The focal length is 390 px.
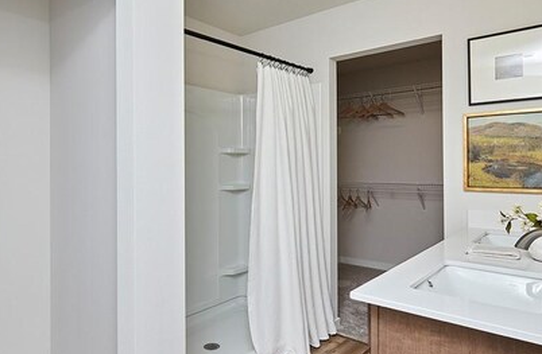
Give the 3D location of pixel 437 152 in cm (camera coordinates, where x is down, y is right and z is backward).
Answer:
(-28, 180, -444)

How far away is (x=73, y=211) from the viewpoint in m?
2.08

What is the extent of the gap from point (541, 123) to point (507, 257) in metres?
0.97

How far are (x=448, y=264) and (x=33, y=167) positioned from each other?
7.31 feet

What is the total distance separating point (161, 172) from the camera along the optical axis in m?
1.66

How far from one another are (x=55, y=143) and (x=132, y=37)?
1050 millimetres

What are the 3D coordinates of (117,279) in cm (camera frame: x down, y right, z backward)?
(43, -65, -164)

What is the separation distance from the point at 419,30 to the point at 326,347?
2.26 metres

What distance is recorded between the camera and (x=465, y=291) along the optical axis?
1.74 meters

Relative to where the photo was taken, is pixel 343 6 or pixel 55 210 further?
pixel 343 6

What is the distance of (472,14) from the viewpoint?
2491 millimetres

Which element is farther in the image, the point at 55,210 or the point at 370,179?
the point at 370,179

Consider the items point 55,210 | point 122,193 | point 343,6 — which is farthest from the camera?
point 343,6

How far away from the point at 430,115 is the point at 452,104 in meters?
2.00

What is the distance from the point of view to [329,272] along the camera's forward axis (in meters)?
3.15

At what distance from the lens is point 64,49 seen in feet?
6.99

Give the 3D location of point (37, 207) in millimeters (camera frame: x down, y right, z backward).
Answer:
(181, -1378, -2233)

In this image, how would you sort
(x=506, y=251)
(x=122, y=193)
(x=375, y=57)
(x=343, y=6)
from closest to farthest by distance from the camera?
(x=122, y=193) < (x=506, y=251) < (x=343, y=6) < (x=375, y=57)

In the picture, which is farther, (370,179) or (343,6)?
(370,179)

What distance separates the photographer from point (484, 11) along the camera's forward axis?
2452 millimetres

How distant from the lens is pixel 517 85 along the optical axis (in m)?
2.37

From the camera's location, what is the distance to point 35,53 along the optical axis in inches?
86.3

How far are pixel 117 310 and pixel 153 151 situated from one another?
0.69 metres
